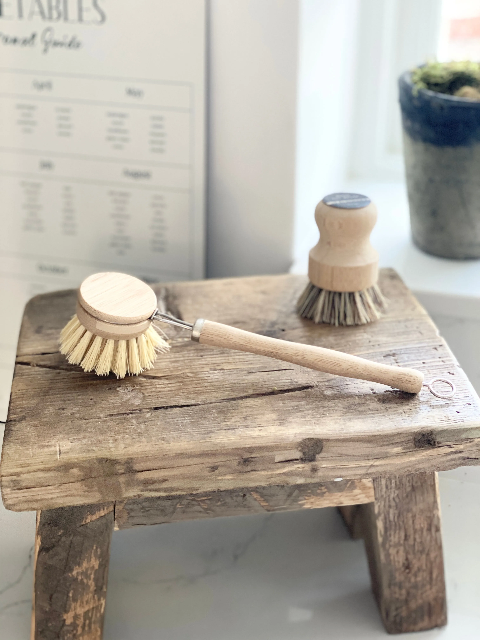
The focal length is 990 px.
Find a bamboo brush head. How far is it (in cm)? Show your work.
Location: (343, 264)
Edges: (338, 325), (347, 193)
Size in the image = sqrt((347 - 338)^2 + (325 - 193)^2) = 132 px
True size ≈ 8.6 cm
Distance = focal length * true size / size in the image = 990 * 8.6 / 132 = 64.5 cm
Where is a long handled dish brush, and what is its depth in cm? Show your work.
Location: (137, 340)
Edges: (73, 318), (422, 375)
Size in the image = sqrt((422 - 73)^2 + (375 - 318)^2) = 354 px
True size ≈ 21.2 cm
Distance = focal length * true size / size in the image = 990 * 21.2 / 354 = 59.3 cm
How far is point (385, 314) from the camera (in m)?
0.67
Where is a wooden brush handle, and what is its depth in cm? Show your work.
Location: (308, 356)
Edges: (197, 329), (422, 381)
Size in the image = sqrt((422 - 197)^2 + (381 - 329)^2) = 231 px
True size ≈ 13.8 cm
Distance = focal length * true size / size in the image = 990 * 13.8 / 231 = 59.1 cm
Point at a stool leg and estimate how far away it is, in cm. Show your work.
Location: (406, 552)
Edges: (400, 477), (413, 630)
Size in the image = sqrt((413 - 400)^2 + (630 - 477)^2) = 154 px
True size ≈ 9.7 cm
Distance = focal length * true size / size in the image = 990 * 9.7 / 154 = 62.4 cm
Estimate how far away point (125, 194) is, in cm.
77.1
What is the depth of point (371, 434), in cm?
56.0
